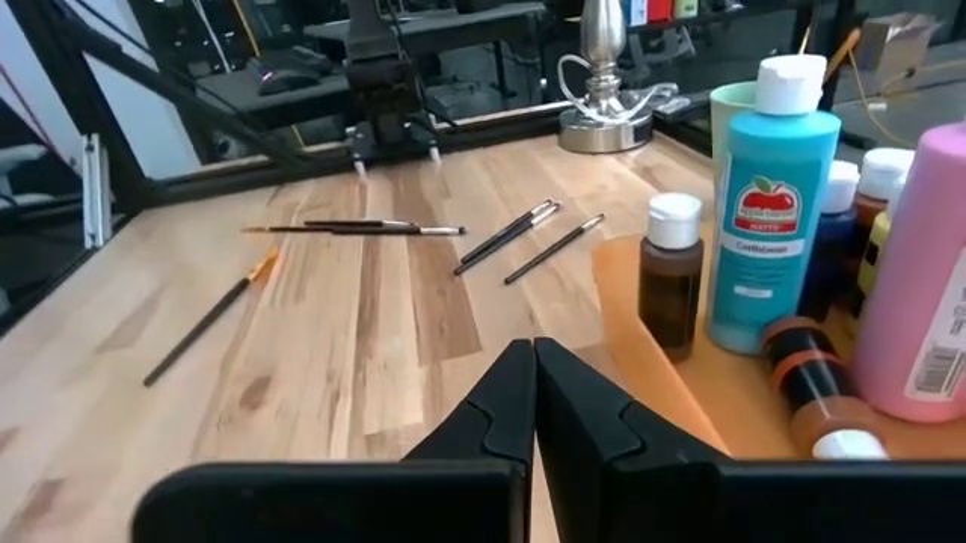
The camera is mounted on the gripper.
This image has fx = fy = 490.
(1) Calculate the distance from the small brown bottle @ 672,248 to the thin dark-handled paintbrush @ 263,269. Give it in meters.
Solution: 0.385 m
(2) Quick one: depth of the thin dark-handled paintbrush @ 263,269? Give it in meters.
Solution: 0.475 m
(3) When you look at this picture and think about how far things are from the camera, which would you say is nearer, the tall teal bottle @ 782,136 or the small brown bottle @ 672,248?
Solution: The tall teal bottle
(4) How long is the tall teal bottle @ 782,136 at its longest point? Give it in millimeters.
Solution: 162 mm
